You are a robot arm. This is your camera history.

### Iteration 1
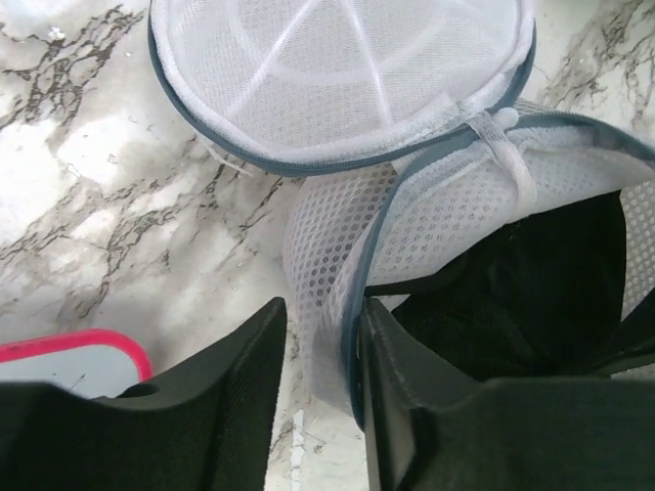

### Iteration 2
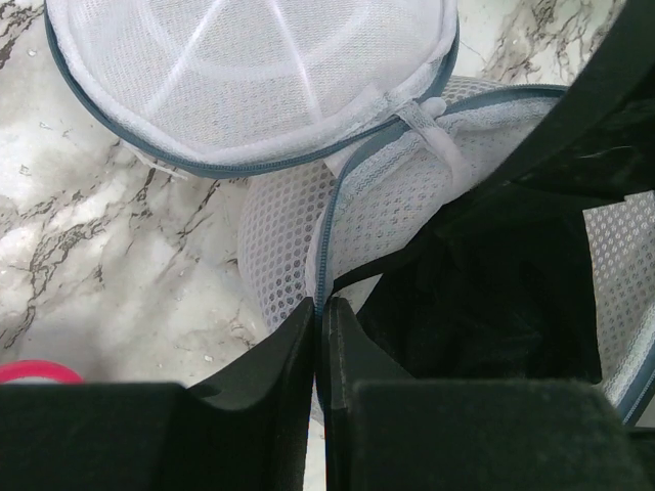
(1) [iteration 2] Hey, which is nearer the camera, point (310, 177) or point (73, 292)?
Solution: point (310, 177)
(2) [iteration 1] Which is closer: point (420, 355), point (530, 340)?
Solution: point (420, 355)
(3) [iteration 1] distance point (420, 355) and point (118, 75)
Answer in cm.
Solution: about 19.1 centimetres
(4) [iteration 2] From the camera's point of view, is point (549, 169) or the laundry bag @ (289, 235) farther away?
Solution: the laundry bag @ (289, 235)
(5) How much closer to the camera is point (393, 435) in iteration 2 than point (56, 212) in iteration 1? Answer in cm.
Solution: 17.6 centimetres
